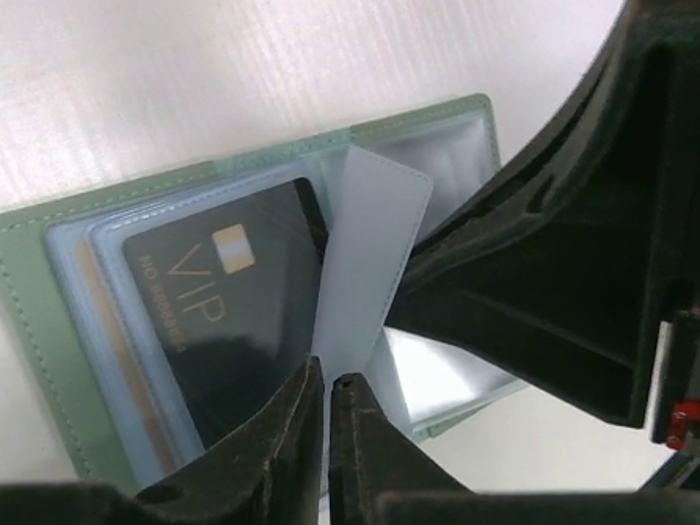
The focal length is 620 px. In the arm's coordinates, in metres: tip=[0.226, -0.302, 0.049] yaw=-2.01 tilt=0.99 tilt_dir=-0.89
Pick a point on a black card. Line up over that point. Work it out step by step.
Black card: pixel (231, 304)
Where the gripper would land: (269, 373)
Error right in the picture ≈ -0.017 m
Error up in the picture ≈ 0.020 m
Picture right, in the arm's axes = (cos(yaw), sin(yaw)) = (cos(-2.01), sin(-2.01)) = (-0.425, -0.905)
Picture up, in the arm's axes = (-sin(yaw), cos(yaw)) = (0.905, -0.425)
Move = error right × picture right + error up × picture up = -0.017 × (-0.425, -0.905) + 0.020 × (0.905, -0.425) = (0.025, 0.007) m
Goal = tip + move = (0.226, -0.302) + (0.025, 0.007) = (0.251, -0.295) m
Distance to move = √(0.025² + 0.007²) = 0.026 m
Lined up before moving (within 0.02 m)? 0.026 ≥ 0.02, so no
